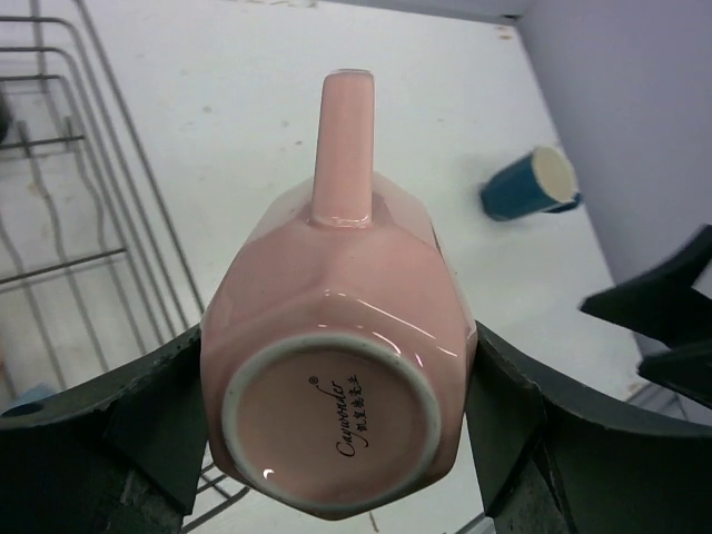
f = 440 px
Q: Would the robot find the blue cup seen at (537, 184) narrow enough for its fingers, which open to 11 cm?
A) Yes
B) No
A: A
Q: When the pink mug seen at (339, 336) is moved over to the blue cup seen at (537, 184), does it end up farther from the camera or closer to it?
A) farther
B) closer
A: A
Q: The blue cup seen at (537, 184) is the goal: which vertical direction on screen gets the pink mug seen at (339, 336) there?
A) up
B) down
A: A
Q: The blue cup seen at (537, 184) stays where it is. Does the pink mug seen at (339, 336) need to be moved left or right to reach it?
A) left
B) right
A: B
